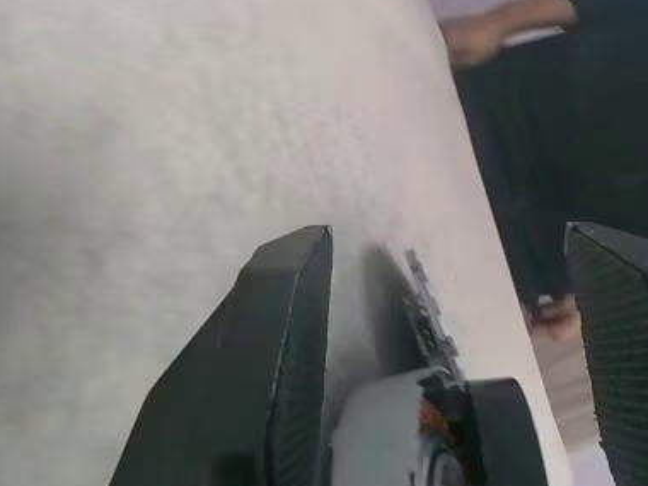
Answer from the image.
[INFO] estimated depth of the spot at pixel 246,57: 8 inches
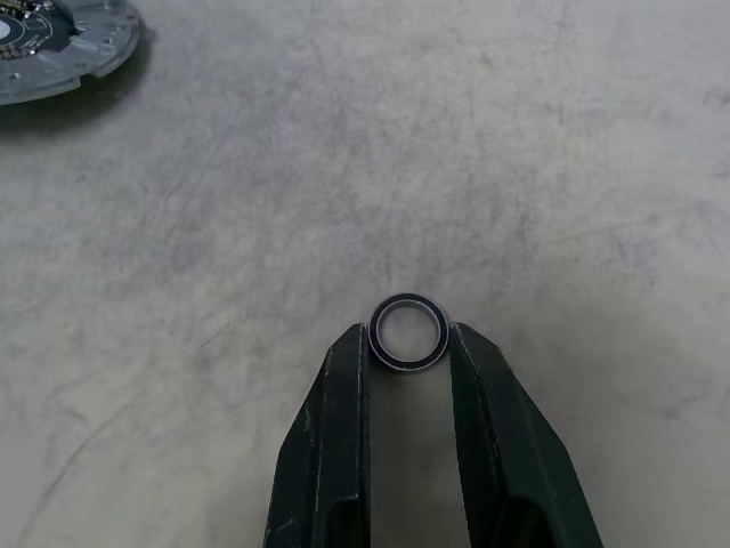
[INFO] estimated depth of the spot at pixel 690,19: 7 inches
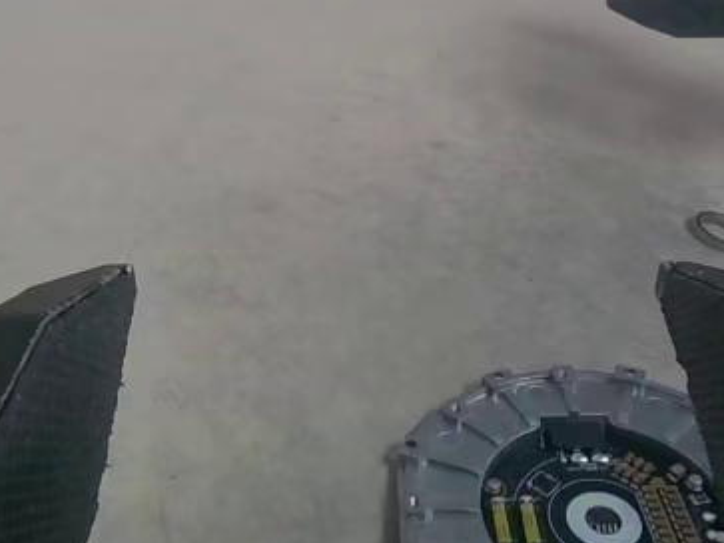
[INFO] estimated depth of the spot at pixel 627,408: 7 inches
